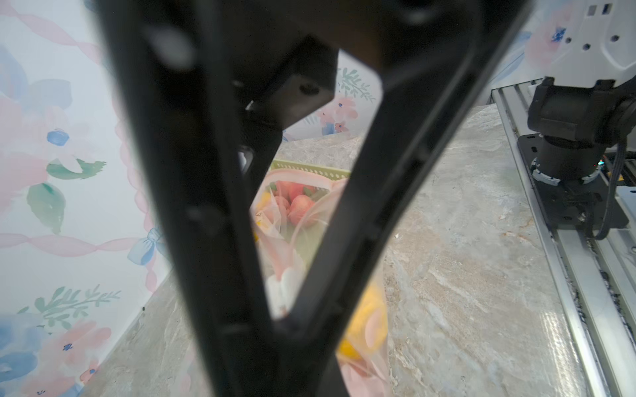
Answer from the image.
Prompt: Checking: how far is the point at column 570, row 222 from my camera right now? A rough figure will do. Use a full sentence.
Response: The camera's distance to the point at column 570, row 222 comes out to 29 centimeters.

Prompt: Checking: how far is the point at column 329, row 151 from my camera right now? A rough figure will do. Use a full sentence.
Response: The camera's distance to the point at column 329, row 151 comes out to 66 centimeters.

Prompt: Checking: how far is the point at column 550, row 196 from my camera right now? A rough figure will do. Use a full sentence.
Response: The camera's distance to the point at column 550, row 196 comes out to 32 centimeters.

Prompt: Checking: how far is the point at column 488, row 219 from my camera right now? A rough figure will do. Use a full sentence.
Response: The camera's distance to the point at column 488, row 219 comes out to 35 centimeters.

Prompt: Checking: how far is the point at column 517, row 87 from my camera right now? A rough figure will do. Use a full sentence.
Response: The camera's distance to the point at column 517, row 87 comes out to 52 centimeters.

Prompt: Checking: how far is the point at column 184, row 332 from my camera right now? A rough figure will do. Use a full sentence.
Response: The camera's distance to the point at column 184, row 332 comes out to 42 centimeters.

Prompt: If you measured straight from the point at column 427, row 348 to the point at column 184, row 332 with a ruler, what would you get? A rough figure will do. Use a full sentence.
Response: Measured in 3D, the distance from the point at column 427, row 348 to the point at column 184, row 332 is 41 centimeters.

